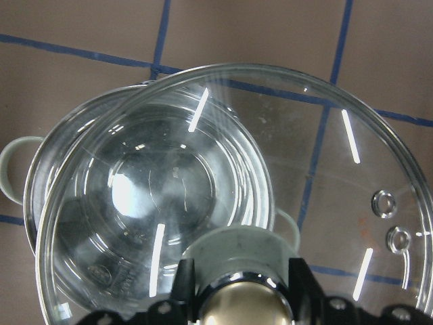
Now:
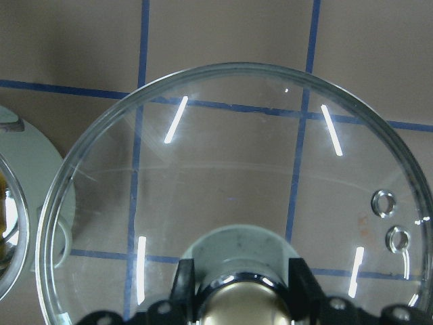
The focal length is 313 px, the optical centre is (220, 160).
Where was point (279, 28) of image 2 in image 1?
out of view
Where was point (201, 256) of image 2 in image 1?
moved
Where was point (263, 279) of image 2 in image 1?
moved
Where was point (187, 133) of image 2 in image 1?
hidden
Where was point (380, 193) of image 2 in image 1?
moved
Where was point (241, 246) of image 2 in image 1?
moved
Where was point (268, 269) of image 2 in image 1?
moved
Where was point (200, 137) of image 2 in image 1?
hidden
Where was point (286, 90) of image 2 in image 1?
out of view
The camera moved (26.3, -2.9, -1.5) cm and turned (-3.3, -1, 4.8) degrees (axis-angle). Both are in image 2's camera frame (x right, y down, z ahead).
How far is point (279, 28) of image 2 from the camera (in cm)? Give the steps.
Same point in image 1: out of view, so can't triangulate
Estimated depth ≈ 43.9 cm
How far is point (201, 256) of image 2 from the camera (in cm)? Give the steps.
Same point in image 1: it moved, so can't triangulate
Estimated depth ≈ 15.3 cm
